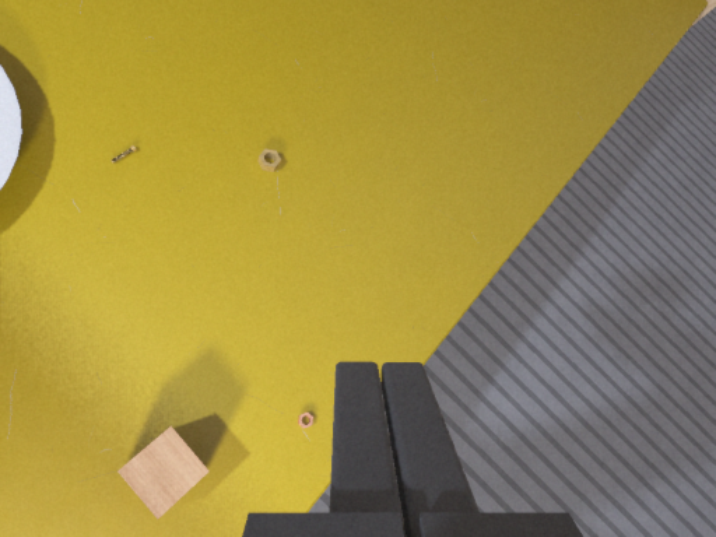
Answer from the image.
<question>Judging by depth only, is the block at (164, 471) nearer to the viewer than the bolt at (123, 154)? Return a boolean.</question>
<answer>True</answer>
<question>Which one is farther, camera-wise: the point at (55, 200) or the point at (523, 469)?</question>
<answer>The point at (523, 469)</answer>
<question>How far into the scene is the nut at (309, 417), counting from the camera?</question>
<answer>35.0 centimeters</answer>
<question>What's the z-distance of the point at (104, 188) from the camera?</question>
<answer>36.3 centimeters</answer>
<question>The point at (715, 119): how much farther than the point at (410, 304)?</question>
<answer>159.1 centimeters</answer>
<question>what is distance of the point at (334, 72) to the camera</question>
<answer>47.0 centimeters</answer>
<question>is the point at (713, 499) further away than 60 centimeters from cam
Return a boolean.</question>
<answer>True</answer>
